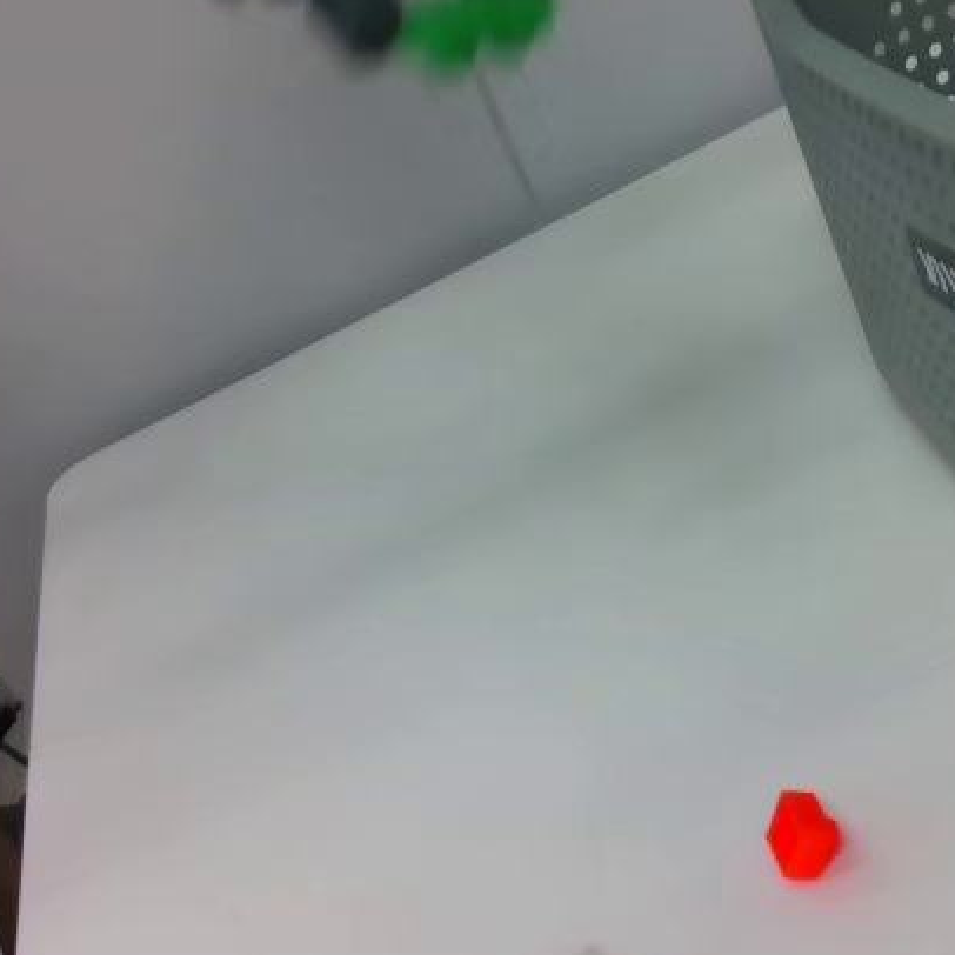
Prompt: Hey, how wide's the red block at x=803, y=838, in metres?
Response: 0.019 m

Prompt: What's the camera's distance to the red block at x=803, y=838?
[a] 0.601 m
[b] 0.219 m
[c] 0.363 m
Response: c

